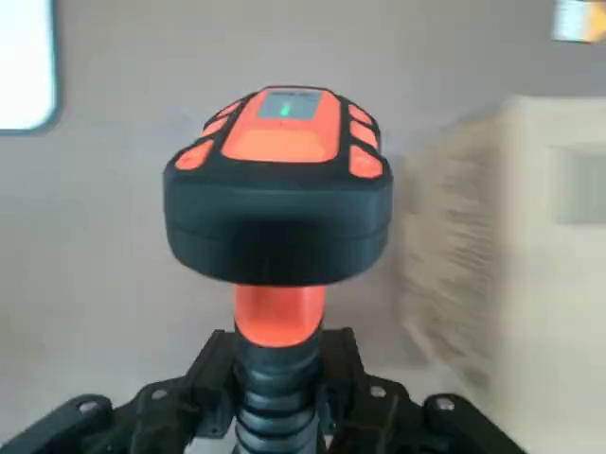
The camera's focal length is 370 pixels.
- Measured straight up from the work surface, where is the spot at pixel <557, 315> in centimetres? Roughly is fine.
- Roughly 23 cm.
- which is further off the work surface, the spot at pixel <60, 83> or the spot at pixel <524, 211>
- The spot at pixel <524, 211>.
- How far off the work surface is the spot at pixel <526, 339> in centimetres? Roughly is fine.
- Roughly 23 cm.
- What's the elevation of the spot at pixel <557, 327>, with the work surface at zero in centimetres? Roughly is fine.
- Roughly 23 cm.
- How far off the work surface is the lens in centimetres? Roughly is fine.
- Roughly 42 cm.
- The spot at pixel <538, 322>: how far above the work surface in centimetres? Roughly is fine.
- Roughly 23 cm.
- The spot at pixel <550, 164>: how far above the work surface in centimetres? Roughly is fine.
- Roughly 23 cm.
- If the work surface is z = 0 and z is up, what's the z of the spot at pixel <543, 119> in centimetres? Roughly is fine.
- Roughly 23 cm.
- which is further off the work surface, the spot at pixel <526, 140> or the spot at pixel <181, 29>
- The spot at pixel <526, 140>.
